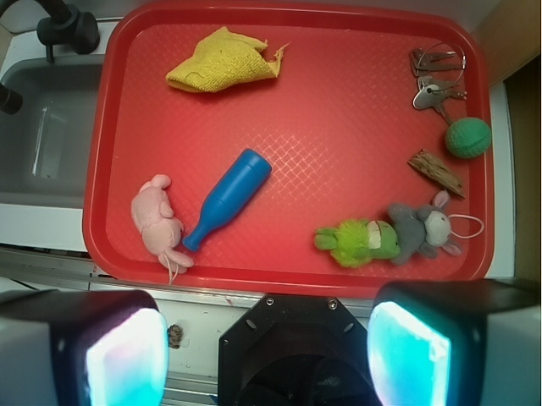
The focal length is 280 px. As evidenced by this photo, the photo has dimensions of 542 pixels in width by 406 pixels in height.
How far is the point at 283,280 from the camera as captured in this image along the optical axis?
269mm

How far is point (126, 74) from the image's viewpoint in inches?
12.18

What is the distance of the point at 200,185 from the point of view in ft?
0.96

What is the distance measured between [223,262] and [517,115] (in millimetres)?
355

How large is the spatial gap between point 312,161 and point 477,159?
0.556ft

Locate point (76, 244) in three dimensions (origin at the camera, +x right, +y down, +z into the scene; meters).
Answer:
(-0.197, 0.041, 0.295)

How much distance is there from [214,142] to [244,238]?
10.6 centimetres

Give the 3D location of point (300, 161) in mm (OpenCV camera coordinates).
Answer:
(44, -48, 290)

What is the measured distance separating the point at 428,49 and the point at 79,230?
435mm

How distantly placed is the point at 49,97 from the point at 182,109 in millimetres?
169

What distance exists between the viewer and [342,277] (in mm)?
274

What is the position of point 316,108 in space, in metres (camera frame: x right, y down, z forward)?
(0.062, -0.105, 0.294)

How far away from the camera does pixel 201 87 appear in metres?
0.28

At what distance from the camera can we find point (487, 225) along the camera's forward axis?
0.26 metres

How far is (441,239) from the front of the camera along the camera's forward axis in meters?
0.25

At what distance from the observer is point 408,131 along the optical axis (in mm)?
287

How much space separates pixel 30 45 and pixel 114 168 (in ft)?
0.71

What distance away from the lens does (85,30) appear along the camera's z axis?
0.966 feet
